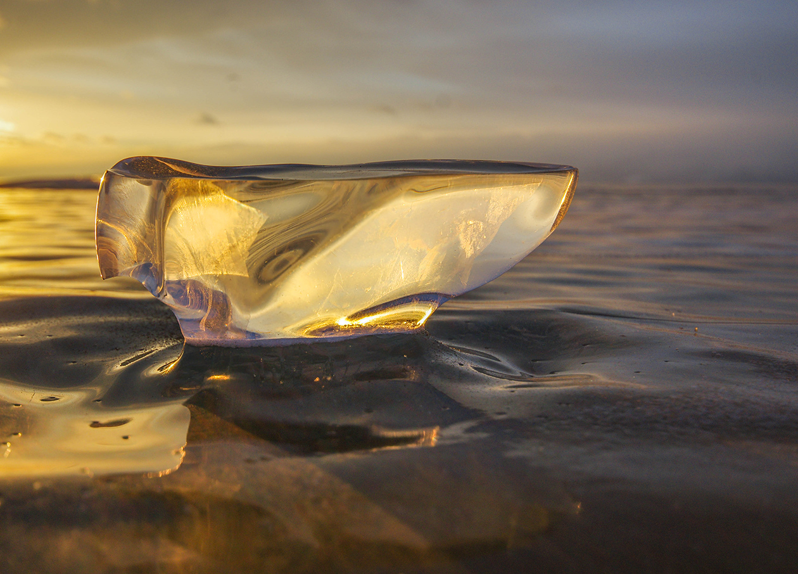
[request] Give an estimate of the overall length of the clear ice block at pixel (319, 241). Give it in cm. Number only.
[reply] 28.0
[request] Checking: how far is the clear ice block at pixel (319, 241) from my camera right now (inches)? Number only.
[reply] 16.8
